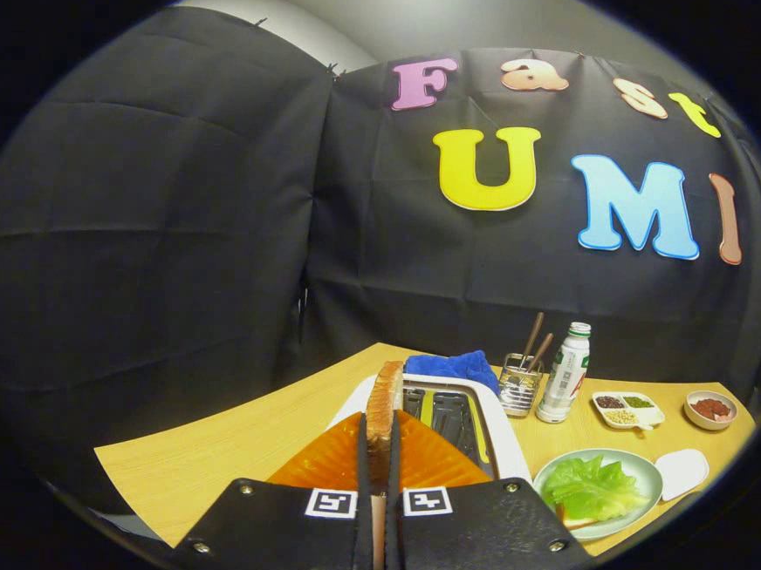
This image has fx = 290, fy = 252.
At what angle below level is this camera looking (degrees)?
~7 degrees
